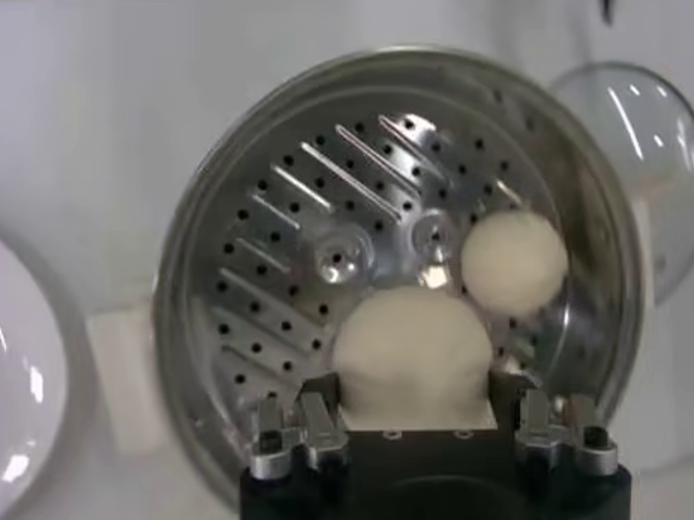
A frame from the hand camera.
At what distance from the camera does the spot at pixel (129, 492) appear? 470 mm
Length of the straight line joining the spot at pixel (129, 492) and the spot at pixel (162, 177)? 291 mm
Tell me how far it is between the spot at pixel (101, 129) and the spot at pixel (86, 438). 272 mm
